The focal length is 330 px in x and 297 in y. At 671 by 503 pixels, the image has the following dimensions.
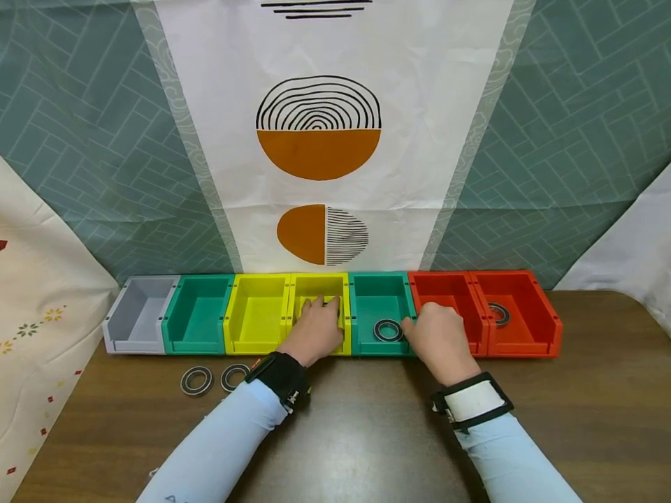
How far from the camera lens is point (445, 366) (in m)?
0.417

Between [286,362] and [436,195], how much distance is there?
330mm

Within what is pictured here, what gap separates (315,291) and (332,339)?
163 millimetres

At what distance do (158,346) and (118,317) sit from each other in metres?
0.104

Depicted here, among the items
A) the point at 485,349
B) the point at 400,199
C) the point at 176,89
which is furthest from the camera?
the point at 485,349

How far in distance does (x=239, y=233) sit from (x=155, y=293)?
11.20 inches

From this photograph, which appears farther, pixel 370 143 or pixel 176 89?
pixel 370 143

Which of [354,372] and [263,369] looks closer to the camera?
[263,369]

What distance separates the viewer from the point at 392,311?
63.3 centimetres

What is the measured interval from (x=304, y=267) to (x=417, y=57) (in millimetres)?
387

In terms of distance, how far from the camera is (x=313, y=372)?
1.839ft

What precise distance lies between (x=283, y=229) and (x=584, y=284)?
0.560 m

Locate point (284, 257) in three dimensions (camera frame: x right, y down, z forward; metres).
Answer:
(-0.093, 0.011, 0.587)

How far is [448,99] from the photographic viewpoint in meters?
0.389

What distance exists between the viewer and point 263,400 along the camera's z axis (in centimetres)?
39.7

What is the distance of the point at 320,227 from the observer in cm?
52.9

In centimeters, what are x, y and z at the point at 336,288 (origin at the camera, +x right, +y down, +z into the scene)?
(0.1, 7.9, 63.5)

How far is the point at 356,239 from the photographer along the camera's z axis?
549 mm

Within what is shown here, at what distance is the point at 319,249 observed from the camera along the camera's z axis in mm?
566

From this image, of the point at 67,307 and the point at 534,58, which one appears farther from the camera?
the point at 67,307

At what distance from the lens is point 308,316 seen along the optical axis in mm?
523

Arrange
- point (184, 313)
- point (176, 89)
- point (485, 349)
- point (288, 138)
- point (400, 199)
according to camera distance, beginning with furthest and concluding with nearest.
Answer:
point (184, 313) → point (485, 349) → point (400, 199) → point (288, 138) → point (176, 89)

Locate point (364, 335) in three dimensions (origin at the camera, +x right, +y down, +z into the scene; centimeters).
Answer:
(5.1, 16.6, 59.3)
